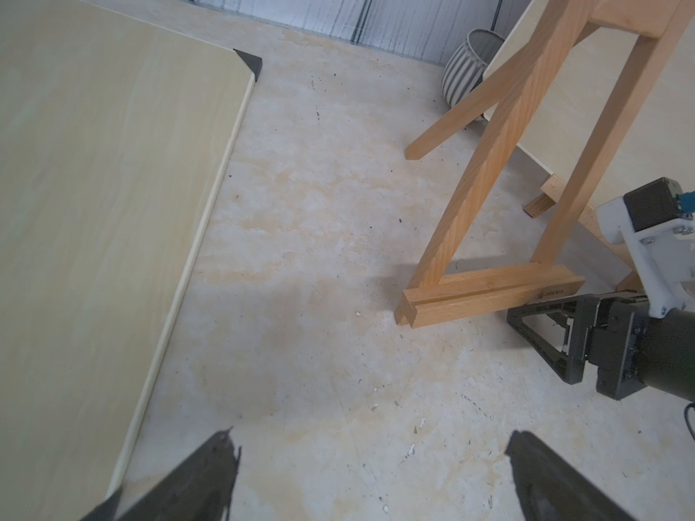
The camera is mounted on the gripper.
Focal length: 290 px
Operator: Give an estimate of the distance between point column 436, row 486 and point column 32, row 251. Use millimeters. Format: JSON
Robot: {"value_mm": 337}
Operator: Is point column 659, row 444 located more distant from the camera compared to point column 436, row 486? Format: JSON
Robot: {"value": true}
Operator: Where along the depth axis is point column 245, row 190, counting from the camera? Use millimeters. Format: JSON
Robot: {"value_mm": 291}
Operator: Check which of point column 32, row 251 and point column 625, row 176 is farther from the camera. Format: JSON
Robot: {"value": "point column 625, row 176"}
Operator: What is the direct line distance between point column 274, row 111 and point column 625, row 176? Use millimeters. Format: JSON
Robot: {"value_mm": 393}
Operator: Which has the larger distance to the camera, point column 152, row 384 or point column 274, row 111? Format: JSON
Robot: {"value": "point column 274, row 111"}
